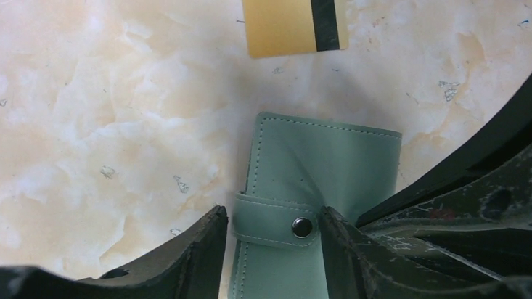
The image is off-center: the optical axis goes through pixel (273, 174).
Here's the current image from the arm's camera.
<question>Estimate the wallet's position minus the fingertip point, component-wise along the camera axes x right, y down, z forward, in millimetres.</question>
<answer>(25, -25, 3)</answer>
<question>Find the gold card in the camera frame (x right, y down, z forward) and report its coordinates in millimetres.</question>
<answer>(11, -78, 166)</answer>
